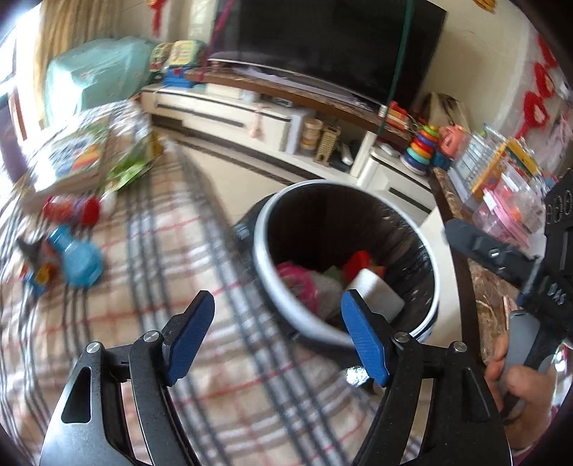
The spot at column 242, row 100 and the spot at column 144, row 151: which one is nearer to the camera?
The spot at column 144, row 151
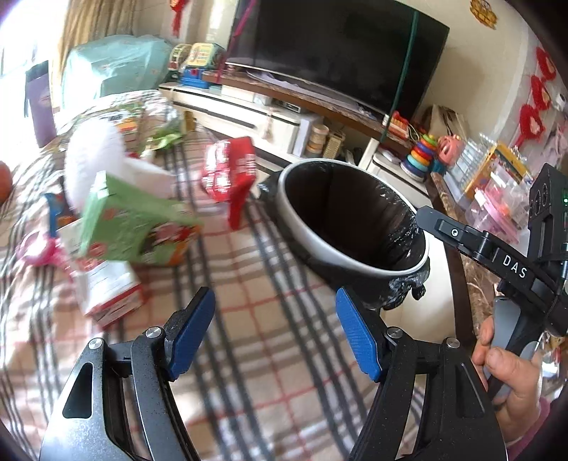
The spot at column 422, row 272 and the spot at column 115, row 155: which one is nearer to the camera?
The spot at column 115, row 155
